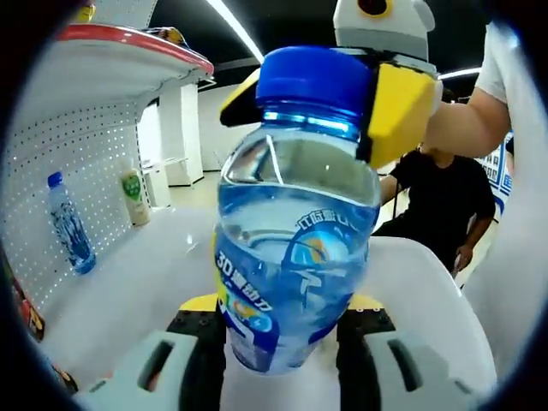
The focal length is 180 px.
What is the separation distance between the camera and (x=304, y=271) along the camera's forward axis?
55 millimetres

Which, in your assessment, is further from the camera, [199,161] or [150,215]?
[199,161]

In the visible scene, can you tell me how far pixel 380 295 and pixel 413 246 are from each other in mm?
87

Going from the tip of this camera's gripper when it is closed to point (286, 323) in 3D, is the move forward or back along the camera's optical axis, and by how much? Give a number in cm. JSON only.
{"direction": "back", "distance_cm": 6.5}

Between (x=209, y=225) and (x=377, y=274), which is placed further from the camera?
(x=209, y=225)

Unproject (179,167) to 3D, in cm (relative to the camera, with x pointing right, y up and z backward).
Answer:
(-226.7, 92.3, -354.8)

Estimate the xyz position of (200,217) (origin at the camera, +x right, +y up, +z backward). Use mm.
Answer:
(-192, -23, -409)

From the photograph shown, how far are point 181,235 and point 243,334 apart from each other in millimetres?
326

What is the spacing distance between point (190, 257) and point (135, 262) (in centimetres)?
12.0

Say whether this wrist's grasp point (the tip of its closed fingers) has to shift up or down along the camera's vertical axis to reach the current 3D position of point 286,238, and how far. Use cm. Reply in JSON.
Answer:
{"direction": "up", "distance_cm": 4.1}

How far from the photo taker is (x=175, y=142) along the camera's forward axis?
342.0 centimetres

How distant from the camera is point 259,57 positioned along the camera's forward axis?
2.379 metres

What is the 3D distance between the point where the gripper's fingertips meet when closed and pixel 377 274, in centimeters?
16.0

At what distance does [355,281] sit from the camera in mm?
64

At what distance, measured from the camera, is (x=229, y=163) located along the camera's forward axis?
0.064m

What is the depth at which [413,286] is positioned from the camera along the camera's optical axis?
0.172 meters

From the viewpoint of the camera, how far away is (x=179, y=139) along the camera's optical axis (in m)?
3.380

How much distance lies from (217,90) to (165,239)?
5075 mm

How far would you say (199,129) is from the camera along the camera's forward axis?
13.921ft

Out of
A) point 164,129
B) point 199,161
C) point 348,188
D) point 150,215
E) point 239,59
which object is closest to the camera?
point 348,188

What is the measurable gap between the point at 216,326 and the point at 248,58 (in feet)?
14.186

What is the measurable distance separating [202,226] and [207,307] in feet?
1.041

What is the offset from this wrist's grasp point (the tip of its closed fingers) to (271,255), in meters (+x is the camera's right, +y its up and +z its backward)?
(0.000, 0.036, 0.069)

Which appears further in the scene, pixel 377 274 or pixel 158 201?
pixel 158 201

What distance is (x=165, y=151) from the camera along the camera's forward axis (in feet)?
11.532

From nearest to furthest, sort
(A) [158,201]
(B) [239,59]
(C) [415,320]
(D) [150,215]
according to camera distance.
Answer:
(C) [415,320], (D) [150,215], (A) [158,201], (B) [239,59]

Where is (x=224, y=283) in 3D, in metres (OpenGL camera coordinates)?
(-0.022, -0.030, -0.064)
